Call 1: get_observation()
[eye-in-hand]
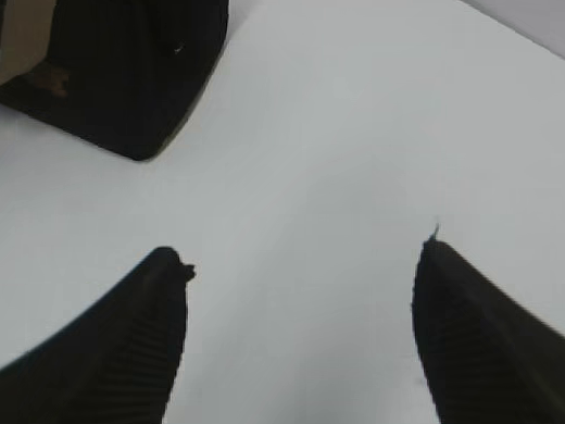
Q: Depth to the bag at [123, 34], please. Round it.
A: 36 cm
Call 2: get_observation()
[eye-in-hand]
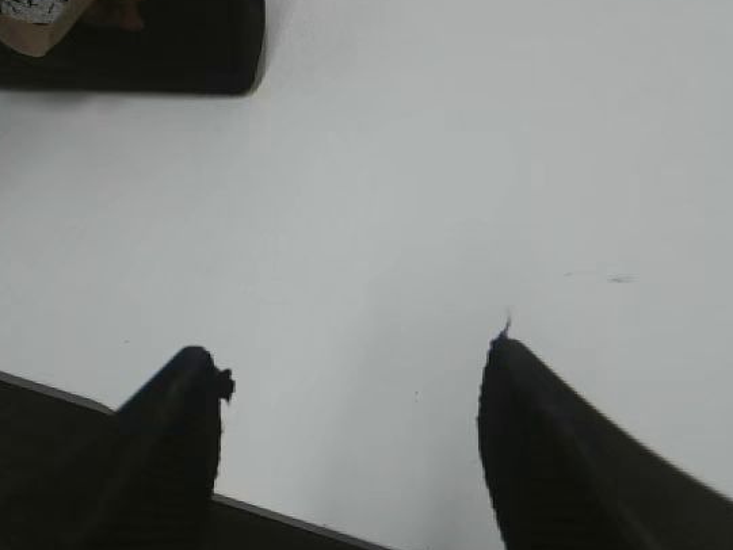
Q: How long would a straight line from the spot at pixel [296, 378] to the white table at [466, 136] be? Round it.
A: 20 cm
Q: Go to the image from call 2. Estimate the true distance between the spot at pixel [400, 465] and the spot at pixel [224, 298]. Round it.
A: 13 cm
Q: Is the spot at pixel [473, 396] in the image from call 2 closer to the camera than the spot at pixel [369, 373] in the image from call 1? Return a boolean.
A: True
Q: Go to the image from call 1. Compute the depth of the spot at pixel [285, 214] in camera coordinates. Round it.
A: 45 cm
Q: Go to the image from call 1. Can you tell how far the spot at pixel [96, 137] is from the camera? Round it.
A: 44 cm
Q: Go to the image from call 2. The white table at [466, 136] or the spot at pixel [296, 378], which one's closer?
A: The spot at pixel [296, 378]
